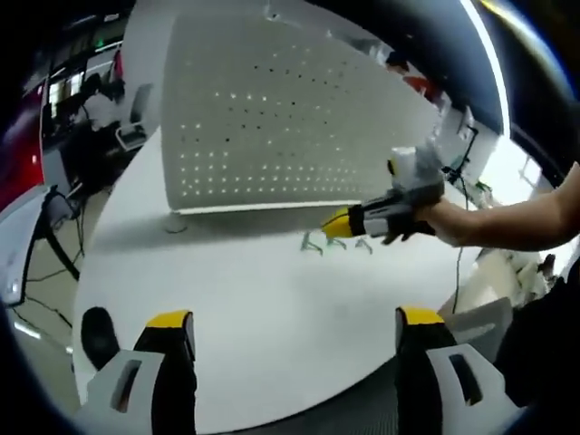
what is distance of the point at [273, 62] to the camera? 22.3 centimeters.
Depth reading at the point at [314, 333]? 24.0 centimeters.
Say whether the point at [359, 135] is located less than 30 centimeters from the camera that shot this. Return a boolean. False
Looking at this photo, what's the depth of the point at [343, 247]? 38.9 centimeters.
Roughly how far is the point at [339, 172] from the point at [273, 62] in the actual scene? 29.1 centimeters.
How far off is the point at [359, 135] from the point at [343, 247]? 25.2 centimeters.
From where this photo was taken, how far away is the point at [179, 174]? 29.4 centimeters.
